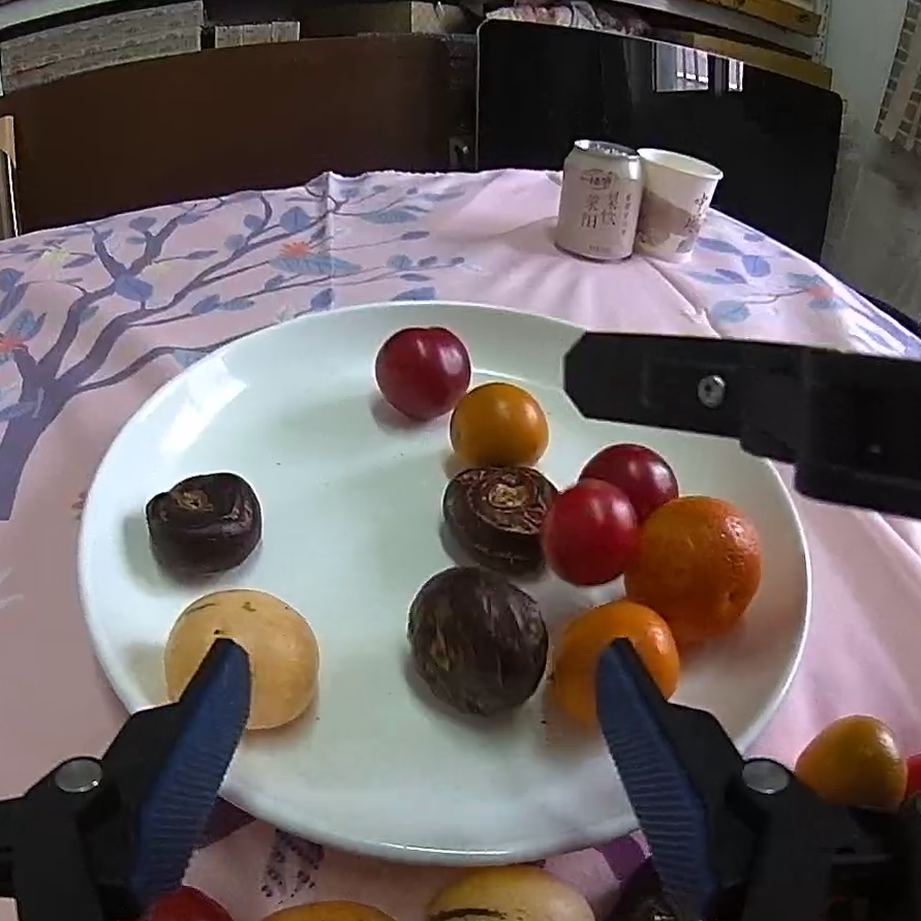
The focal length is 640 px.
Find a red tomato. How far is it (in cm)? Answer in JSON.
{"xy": [591, 532], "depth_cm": 18.1}
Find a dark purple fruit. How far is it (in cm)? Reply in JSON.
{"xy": [478, 639], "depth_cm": 17.1}
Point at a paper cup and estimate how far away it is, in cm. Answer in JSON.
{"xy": [679, 202], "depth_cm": 43.9}
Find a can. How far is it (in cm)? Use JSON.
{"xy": [599, 200], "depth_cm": 43.6}
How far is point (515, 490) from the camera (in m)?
0.22
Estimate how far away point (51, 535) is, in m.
0.23
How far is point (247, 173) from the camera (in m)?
1.03
